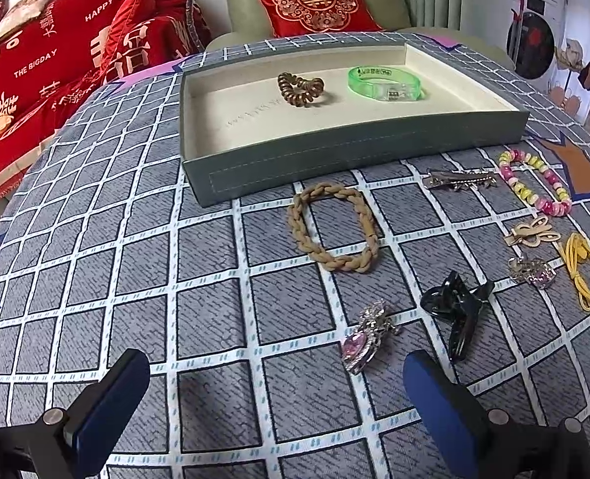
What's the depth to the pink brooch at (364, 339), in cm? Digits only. 11.4
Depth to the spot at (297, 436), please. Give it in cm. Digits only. 9.8
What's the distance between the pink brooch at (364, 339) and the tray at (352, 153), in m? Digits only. 0.117
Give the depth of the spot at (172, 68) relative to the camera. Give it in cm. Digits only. 43.5
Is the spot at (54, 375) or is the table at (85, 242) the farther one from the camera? table at (85, 242)
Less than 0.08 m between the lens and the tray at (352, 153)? no
